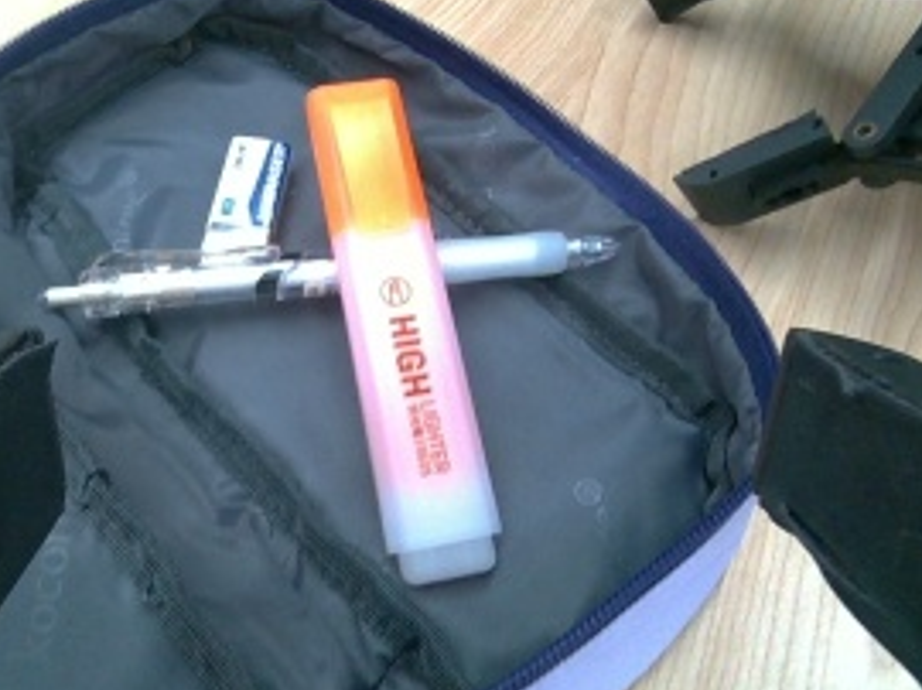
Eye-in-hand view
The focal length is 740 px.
**I'd like to know which is nearer the camera: the pencil case or the orange highlighter.**
The pencil case.

**Give me a length estimate for the orange highlighter.**
12.2 cm.

**More than 6 cm wide: is that true of the orange highlighter? Answer yes or no.**
No.

